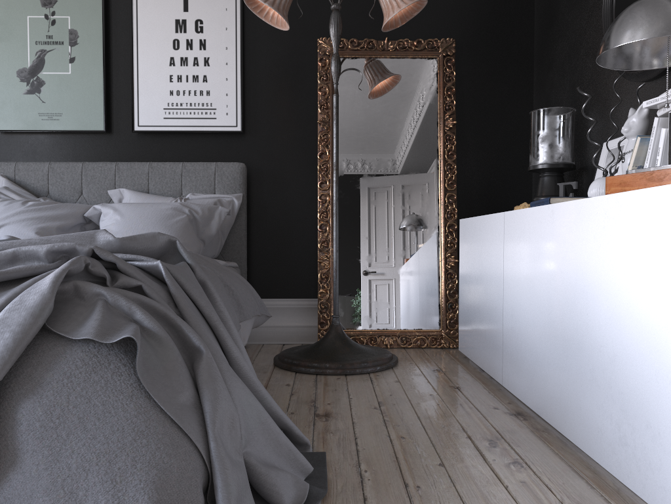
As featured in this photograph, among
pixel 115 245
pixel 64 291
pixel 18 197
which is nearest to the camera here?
pixel 64 291

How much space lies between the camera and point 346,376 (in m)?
3.22

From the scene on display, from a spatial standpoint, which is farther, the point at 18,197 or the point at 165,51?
the point at 165,51

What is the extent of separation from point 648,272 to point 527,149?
288 centimetres

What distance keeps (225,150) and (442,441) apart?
2779mm

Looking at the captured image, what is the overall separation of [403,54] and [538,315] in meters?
2.50

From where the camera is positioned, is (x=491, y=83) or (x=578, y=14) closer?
(x=578, y=14)

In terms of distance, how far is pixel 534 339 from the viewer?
7.83 feet

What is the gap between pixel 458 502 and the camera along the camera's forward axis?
5.43 ft

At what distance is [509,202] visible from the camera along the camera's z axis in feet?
13.9

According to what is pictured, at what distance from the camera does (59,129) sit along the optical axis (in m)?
4.12

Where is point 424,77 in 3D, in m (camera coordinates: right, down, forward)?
(0.63, -1.33, 4.15)

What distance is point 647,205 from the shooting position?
155 cm

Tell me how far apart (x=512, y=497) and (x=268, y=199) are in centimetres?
294

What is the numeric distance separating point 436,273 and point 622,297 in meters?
2.41

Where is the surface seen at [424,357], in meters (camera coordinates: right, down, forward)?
(0.57, 0.60, 3.71)

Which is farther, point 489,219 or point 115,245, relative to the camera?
point 489,219

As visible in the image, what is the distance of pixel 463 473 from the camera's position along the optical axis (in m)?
1.87

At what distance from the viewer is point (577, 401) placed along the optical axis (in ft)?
6.48

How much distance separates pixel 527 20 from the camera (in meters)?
4.20

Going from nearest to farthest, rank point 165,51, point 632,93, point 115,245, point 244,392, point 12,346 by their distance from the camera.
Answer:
point 12,346 < point 244,392 < point 115,245 < point 632,93 < point 165,51

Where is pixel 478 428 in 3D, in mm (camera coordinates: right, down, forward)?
(570, 654, 2314)

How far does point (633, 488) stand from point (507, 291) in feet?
4.01
